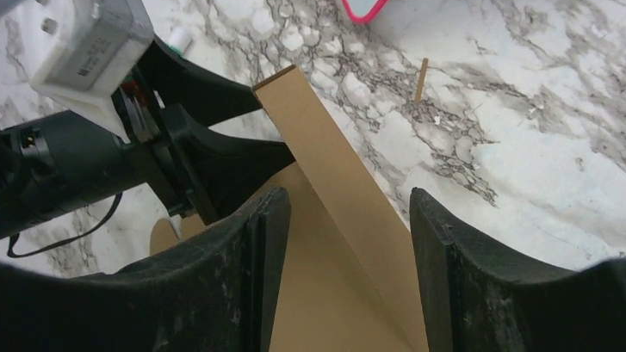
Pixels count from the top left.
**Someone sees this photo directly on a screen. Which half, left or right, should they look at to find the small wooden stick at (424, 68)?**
right

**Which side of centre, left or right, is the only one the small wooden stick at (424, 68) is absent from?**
left

